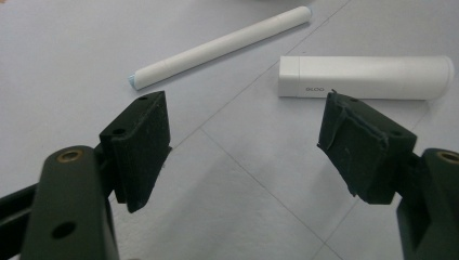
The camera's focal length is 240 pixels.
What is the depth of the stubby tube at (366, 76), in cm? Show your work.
True size ≈ 2.4 cm
Edges: (366, 57), (366, 98)
Size in the image = 98 − 57 = 41 px
Depth = focal length × true size / size in the image = 240 × 2.4 / 41 = 14.0 cm
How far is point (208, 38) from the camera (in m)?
0.192
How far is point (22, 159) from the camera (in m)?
0.153
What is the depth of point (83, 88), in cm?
18.1
